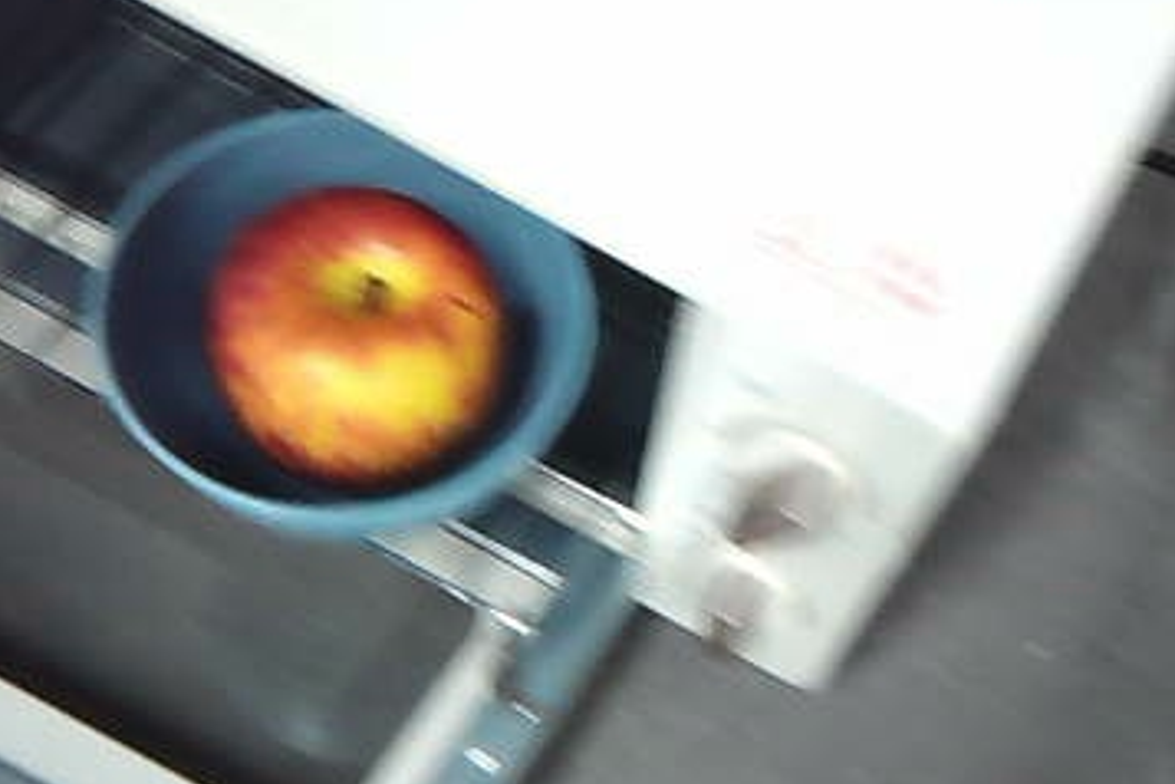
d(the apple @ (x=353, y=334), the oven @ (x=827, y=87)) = 12.5 cm
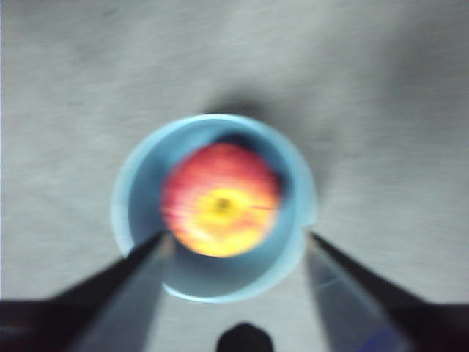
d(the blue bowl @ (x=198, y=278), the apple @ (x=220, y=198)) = 6.6 cm
